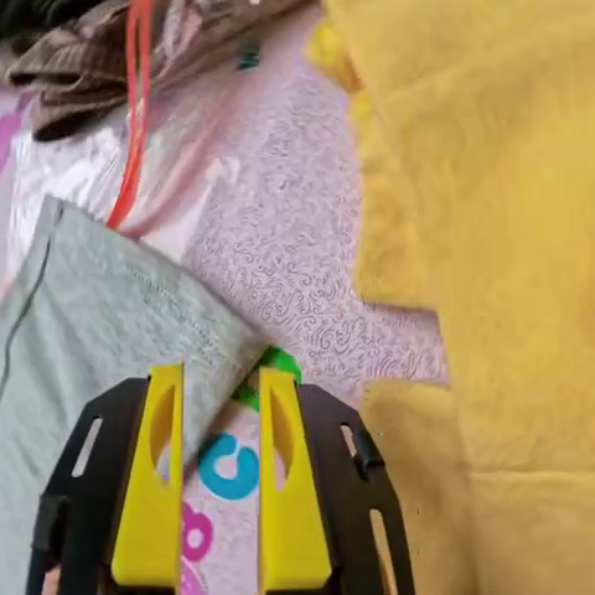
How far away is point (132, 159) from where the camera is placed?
0.807ft

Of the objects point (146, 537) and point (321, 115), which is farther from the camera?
point (321, 115)

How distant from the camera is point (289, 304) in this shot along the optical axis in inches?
8.50

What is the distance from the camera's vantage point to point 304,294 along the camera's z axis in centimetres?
21.5

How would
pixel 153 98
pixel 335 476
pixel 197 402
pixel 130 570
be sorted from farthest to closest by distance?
pixel 153 98 > pixel 197 402 > pixel 335 476 > pixel 130 570

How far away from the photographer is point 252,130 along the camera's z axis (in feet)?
0.80

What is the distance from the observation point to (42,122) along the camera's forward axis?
0.843 feet

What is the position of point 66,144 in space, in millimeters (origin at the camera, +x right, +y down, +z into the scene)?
(-238, -181, 311)

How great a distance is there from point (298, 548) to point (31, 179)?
1.485ft

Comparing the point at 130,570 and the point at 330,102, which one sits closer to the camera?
the point at 130,570

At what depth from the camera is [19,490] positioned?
247 mm

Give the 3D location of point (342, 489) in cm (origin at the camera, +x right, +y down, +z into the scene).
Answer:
(1.2, 4.3, 7.3)

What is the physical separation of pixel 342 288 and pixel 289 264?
37mm

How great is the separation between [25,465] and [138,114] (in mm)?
346

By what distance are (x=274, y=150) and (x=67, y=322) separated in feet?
0.68

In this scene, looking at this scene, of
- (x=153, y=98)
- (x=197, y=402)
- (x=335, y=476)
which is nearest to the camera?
(x=335, y=476)

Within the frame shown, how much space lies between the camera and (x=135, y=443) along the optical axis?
0.240ft

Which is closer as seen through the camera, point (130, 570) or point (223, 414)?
point (130, 570)

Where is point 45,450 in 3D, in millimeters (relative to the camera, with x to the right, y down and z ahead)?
(-227, 133, 237)

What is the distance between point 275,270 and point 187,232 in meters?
0.07

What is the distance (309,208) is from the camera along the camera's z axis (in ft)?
0.73

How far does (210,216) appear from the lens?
0.794 feet

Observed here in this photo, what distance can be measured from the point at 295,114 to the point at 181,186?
0.10 metres
